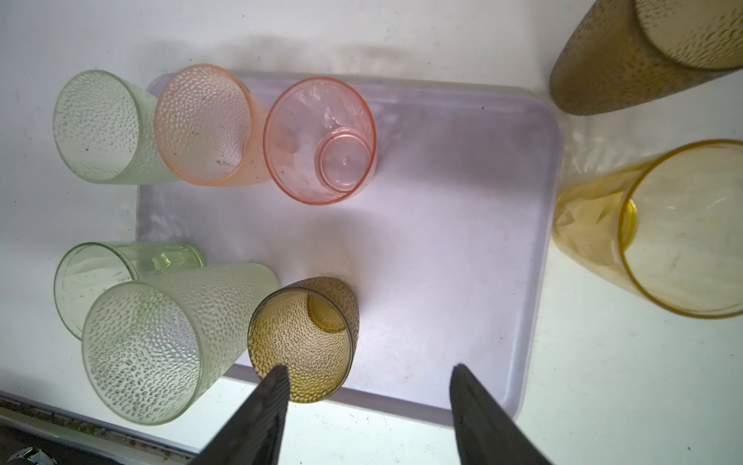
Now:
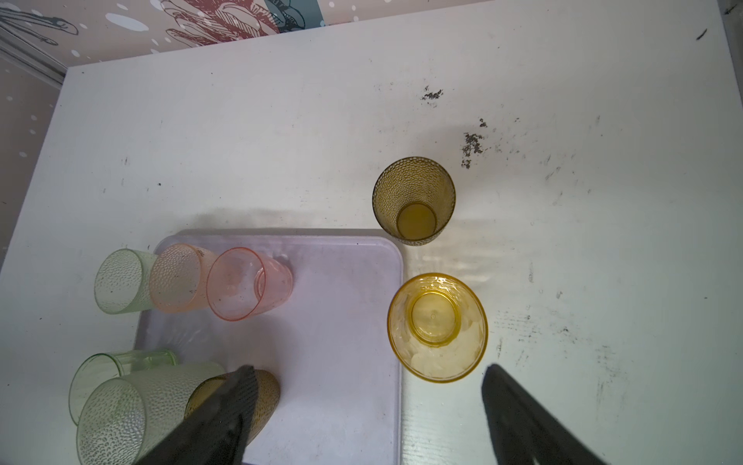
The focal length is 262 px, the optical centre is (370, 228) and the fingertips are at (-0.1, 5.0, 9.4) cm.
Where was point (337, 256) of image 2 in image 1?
[447, 126]
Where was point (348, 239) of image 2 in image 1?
[468, 99]
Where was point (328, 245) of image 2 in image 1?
[433, 107]
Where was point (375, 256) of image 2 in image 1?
[511, 129]
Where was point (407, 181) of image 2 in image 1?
out of view
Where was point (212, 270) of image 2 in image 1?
[270, 118]
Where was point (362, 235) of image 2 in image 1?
[492, 95]
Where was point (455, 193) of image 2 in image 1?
out of view
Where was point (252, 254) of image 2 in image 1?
[349, 91]
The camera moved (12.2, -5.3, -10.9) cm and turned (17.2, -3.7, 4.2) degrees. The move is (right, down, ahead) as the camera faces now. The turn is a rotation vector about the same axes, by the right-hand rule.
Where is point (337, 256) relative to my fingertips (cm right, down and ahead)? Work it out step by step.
In image 1: (447, 126)
Lens distortion: small
Corrected for the turn = (447, 126) rotated by (-17.2, 3.7, -4.2) degrees = (455, 203)
Parallax in x = 455 − 337 = 118 px
Pixels from centre = 455 − 370 = 85 px
Depth = (focal length × move right − pixels from centre × move ahead) / parallax = (262 × 12.2 − 85 × (-10.9)) / 118 = (3196.4 − (-926.5)) / 118 = 4122.9 / 118 = 34.9 cm
Right of the camera = (x − centre x) × depth / focal length = (337 − 370) × 34.9 / 262 = -4.4 cm
Down from the camera = (y − centre y) × depth / focal length = (256 − 228) × 34.9 / 262 = 3.7 cm
Offset = (right, down, depth) − fingertips = (-4.4, 3.7, 34.9) − (-0.1, 5.0, 9.4) = (-4.3, -1.3, 25.5) cm
Is that point where the fingertips would close? no
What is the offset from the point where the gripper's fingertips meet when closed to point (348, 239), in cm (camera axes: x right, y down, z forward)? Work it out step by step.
In image 1: (468, 99)
Lens distortion: small
Corrected for the turn = (468, 99) rotated by (-17.2, 3.7, -4.2) degrees = (471, 178)
Parallax in x = 471 − 348 = 123 px
Pixels from centre = 471 − 370 = 101 px
Depth = (focal length × move right − pixels from centre × move ahead) / parallax = (262 × 12.2 − 101 × (-10.9)) / 123 = (3196.4 − (-1100.9)) / 123 = 4297.3 / 123 = 34.9 cm
Right of the camera = (x − centre x) × depth / focal length = (348 − 370) × 34.9 / 262 = -2.9 cm
Down from the camera = (y − centre y) × depth / focal length = (239 − 228) × 34.9 / 262 = 1.5 cm
Offset = (right, down, depth) − fingertips = (-2.9, 1.5, 34.9) − (-0.1, 5.0, 9.4) = (-2.8, -3.5, 25.5) cm
Is that point where the fingertips would close? no
